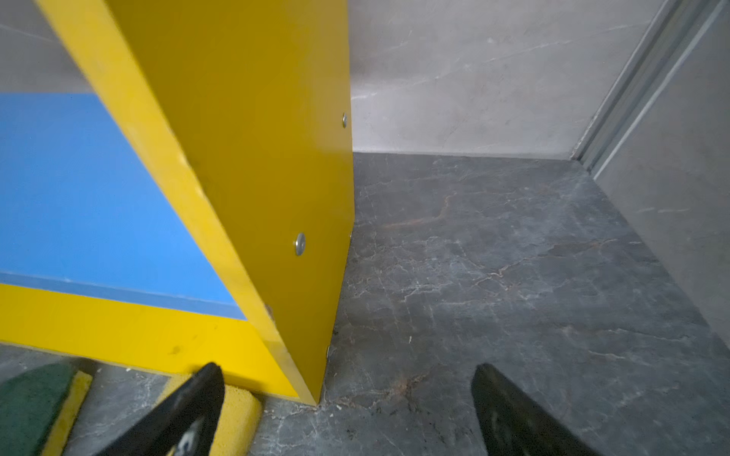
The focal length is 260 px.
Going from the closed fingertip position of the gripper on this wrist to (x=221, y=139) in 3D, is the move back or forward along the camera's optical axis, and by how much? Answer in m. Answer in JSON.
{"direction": "back", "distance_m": 0.030}

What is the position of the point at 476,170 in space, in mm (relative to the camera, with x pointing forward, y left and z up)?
(392, -195, 83)

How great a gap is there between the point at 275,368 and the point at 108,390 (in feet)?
0.472

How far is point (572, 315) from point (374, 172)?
0.284 m

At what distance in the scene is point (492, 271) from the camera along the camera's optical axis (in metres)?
0.271

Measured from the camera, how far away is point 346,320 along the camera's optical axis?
0.804 feet

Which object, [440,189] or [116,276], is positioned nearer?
[116,276]

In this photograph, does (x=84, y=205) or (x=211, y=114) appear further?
(x=84, y=205)

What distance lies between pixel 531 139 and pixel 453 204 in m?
0.211

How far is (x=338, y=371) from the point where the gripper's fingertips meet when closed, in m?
0.136

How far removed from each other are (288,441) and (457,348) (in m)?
0.150

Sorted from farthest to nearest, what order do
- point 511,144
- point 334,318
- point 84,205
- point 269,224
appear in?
point 511,144 > point 334,318 > point 84,205 > point 269,224

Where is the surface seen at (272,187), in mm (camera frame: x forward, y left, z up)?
(94, 28, 14)

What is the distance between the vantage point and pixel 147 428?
0.058 meters

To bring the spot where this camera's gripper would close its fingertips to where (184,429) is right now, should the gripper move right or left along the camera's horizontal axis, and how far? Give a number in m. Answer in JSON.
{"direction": "left", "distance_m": 0.041}

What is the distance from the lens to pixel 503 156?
1.469ft

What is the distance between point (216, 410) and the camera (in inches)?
3.28

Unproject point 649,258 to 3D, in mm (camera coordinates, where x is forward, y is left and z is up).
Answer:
(272, -319, -31)

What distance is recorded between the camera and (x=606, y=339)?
22.0 centimetres

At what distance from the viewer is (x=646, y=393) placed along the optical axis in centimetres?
19.3

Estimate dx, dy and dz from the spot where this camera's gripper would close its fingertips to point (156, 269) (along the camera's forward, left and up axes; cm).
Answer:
(1.9, 8.5, 3.3)

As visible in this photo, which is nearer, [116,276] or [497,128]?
[116,276]

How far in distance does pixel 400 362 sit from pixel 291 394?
0.300 ft

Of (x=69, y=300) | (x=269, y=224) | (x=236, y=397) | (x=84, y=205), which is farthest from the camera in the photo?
(x=69, y=300)

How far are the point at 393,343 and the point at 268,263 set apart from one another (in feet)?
0.564

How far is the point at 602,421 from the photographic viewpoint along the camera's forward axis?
0.184m

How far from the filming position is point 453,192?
361 millimetres
